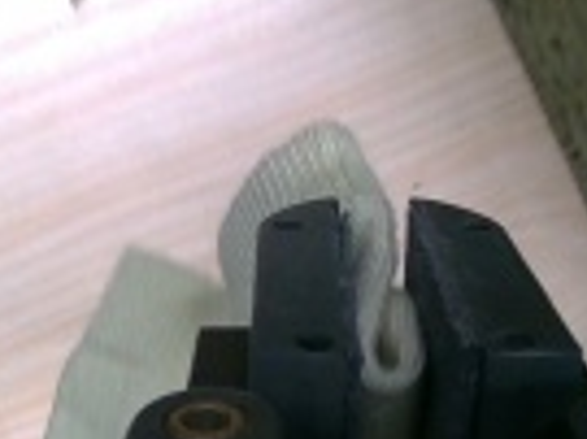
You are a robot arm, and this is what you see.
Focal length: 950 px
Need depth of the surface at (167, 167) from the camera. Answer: 0.286 meters
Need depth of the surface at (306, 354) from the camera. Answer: 0.083 meters
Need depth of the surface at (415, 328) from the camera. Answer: 0.103 meters
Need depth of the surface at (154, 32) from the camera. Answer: 0.287 meters
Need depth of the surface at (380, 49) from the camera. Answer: 0.288 meters
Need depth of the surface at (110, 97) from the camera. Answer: 0.286 meters
